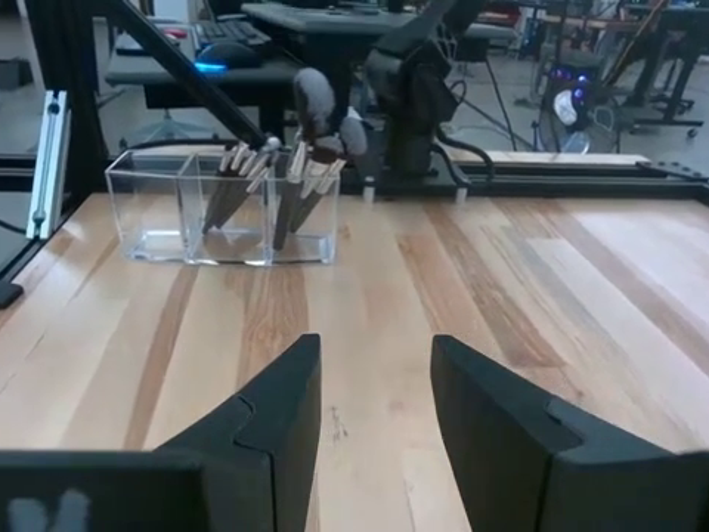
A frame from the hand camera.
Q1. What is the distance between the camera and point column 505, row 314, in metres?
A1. Looks like 0.368 metres.

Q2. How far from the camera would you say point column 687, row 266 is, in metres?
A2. Point column 687, row 266 sits about 0.454 metres away.

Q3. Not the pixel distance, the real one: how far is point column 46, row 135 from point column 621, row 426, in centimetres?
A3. It's about 51.9 centimetres.

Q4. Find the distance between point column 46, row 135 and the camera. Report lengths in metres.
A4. Maybe 0.439 metres.

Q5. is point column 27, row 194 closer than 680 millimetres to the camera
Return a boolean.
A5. True

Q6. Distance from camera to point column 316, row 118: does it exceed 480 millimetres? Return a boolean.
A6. False

